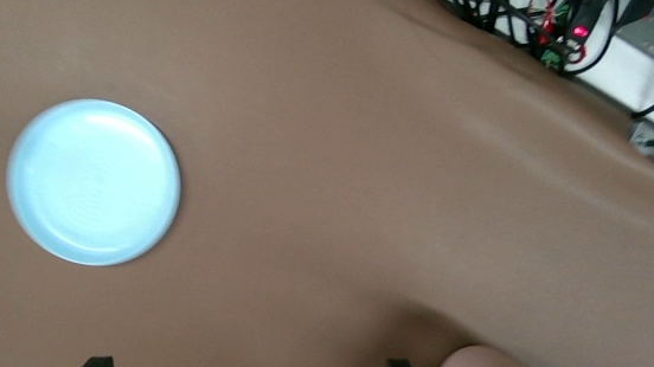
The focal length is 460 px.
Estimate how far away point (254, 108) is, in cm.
53.8
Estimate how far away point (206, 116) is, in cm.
53.4
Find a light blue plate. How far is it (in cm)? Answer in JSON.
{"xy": [91, 171], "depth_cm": 52.3}
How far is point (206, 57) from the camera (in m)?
0.529
